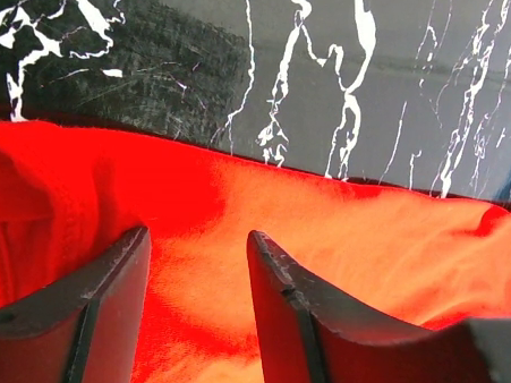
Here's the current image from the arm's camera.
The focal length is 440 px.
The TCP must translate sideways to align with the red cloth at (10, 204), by 50 millimetres left.
